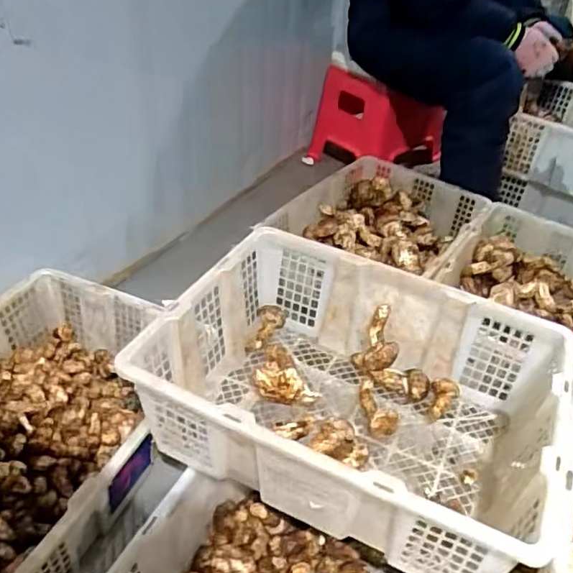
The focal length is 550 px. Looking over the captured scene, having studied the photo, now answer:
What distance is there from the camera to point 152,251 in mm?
1267

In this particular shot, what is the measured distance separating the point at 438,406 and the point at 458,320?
0.133 meters

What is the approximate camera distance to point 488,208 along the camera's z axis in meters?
1.343

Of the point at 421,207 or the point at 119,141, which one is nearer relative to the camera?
the point at 119,141

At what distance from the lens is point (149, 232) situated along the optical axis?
124.7 cm

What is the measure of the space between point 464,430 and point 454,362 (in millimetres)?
99

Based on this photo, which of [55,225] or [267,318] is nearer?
[267,318]

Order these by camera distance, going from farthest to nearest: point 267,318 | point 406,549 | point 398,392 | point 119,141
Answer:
point 119,141 → point 267,318 → point 398,392 → point 406,549

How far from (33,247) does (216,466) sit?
74.5cm

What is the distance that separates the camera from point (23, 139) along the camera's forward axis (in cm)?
103.4

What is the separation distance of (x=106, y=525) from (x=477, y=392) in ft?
1.922

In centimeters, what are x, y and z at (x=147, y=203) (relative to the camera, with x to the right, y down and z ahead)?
(-29.6, -17.9, 120.4)

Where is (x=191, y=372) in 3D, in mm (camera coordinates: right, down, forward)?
(-132, 119, 779)

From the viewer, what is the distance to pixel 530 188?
145.4cm

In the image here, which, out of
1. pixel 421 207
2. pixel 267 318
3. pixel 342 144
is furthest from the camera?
pixel 342 144

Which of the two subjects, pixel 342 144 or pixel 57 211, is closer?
pixel 57 211

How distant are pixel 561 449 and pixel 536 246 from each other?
884mm

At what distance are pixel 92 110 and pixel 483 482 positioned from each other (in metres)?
0.898

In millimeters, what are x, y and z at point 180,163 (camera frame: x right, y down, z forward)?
(-219, -256, 1166)

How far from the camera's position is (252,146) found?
55.57 inches

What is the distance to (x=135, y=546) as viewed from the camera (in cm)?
65.0

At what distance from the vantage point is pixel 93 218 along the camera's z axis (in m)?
1.215

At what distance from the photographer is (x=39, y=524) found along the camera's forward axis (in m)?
0.744
